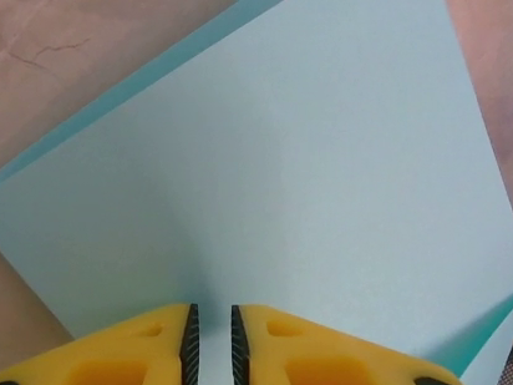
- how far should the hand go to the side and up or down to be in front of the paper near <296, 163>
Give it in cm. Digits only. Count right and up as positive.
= +1.8, +2.1
